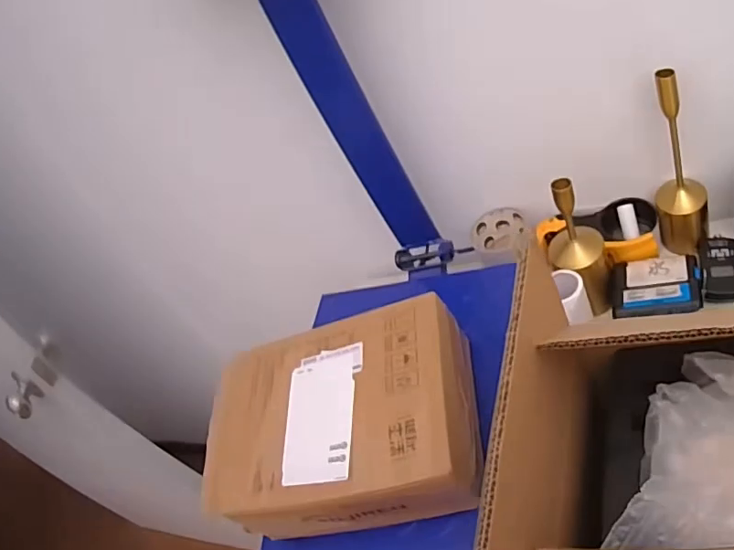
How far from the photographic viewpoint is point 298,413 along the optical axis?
554 millimetres

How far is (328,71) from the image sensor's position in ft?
1.939

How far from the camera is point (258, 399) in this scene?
0.595 meters

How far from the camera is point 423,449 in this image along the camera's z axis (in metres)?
0.461

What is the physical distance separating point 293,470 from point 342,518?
63 mm

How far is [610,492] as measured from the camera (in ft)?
1.269

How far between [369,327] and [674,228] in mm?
413

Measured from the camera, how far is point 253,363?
641 mm

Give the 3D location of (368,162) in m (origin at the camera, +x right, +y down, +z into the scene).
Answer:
(-0.001, -0.135, 0.676)

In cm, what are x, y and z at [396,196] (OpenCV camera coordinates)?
(3.7, -9.9, 71.1)

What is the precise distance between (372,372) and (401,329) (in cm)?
5.3

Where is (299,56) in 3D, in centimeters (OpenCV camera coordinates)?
(-8.3, -22.9, 57.5)

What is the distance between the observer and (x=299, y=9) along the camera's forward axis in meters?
0.540

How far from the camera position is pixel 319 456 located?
0.505 metres

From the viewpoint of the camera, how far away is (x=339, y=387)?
1.800 ft
